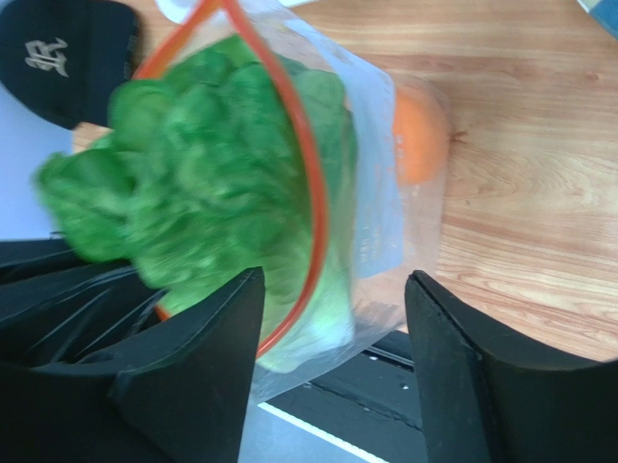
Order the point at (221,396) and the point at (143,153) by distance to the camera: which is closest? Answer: the point at (221,396)
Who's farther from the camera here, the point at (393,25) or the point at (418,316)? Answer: the point at (393,25)
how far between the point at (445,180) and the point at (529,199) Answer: 7.5 cm
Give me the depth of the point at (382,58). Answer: 39.6 cm
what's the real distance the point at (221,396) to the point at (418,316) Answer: 6.0 cm
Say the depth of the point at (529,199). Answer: 34.8 cm
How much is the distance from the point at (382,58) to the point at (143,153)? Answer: 30.3 cm
